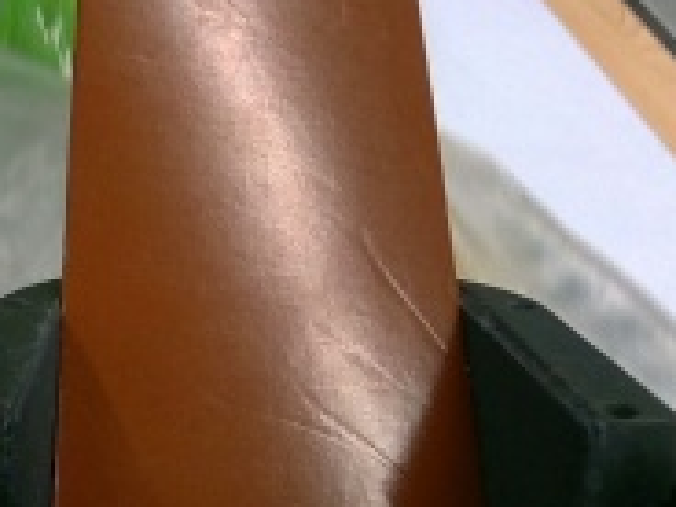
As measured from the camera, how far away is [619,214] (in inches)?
16.89

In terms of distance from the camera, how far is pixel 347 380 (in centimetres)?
9.2

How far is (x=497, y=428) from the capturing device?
0.089 m

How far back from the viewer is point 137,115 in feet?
0.327

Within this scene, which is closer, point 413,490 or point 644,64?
point 413,490

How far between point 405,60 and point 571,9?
0.476 meters

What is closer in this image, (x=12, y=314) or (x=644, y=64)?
(x=12, y=314)

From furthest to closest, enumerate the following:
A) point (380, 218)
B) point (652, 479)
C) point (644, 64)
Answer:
point (644, 64) > point (380, 218) > point (652, 479)

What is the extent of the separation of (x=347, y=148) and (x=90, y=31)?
0.038m

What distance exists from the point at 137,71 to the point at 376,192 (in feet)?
0.114

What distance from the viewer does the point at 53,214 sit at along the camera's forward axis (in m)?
0.302

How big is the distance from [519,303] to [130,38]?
6.1 centimetres

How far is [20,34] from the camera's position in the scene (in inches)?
7.95

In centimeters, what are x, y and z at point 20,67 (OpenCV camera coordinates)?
(-8.2, -4.9, 19.8)

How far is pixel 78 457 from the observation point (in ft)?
0.267

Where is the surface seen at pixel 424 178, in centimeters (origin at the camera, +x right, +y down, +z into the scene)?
(1.0, -0.9, 10.6)

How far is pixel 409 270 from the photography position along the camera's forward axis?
0.324 ft
